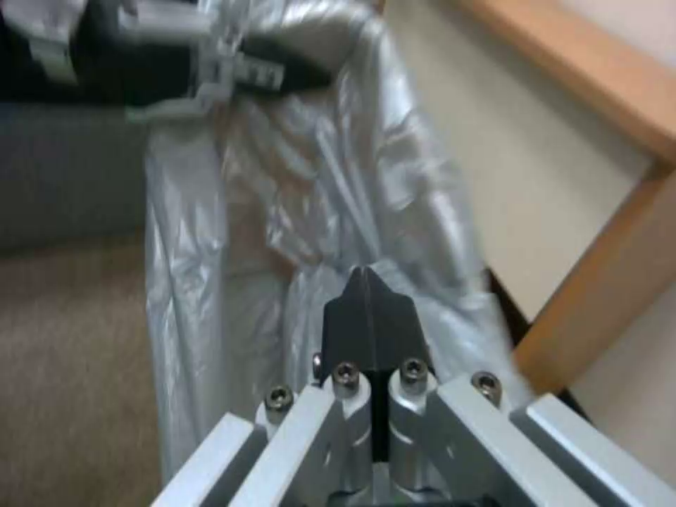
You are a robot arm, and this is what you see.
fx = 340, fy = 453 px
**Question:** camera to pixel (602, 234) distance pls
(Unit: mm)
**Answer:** about 287 millimeters

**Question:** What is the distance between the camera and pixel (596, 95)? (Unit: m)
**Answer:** about 0.256 meters

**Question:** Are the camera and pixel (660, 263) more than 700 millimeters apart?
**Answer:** no

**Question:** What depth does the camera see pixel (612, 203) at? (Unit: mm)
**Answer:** about 276 millimeters

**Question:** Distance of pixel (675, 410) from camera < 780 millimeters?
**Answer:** yes

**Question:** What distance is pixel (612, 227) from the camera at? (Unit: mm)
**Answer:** about 282 millimeters

